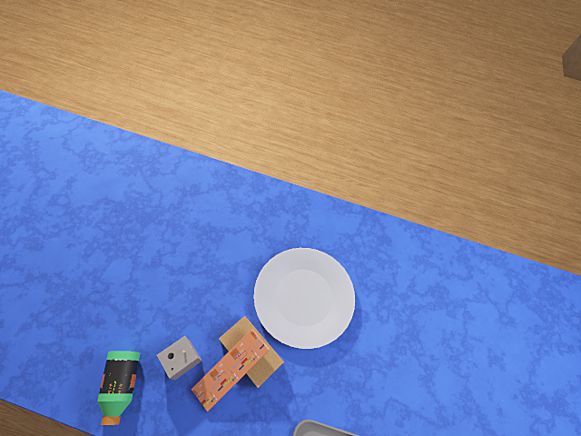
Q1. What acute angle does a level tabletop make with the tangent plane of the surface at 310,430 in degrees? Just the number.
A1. 0

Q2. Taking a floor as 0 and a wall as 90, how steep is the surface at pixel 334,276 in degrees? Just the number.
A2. 21

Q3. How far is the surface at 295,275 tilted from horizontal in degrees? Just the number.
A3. 1

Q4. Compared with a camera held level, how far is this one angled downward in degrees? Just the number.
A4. 62

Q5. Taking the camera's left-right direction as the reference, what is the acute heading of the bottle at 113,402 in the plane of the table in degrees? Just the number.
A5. 89

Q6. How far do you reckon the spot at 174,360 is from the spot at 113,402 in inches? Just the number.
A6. 5

